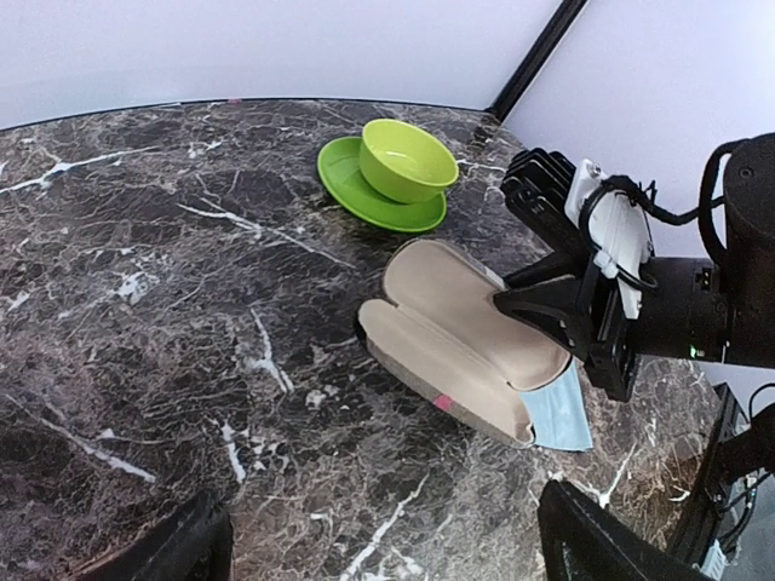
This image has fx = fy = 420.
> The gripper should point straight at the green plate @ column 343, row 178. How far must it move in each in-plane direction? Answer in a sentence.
The lateral and vertical move bringing the gripper in line with the green plate is 40 mm to the left and 23 mm up.
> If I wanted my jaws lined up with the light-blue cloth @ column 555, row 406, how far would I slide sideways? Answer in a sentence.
The left/right displacement of the light-blue cloth relative to the tool tip is 168 mm to the right.
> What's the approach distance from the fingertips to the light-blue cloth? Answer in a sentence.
The remaining forward travel before the fingers are even with the light-blue cloth is 229 mm.
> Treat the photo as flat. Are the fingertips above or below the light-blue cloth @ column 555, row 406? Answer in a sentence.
The fingertips appear below the light-blue cloth @ column 555, row 406 in the photo.
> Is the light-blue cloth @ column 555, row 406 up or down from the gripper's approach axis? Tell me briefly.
Move the gripper down.
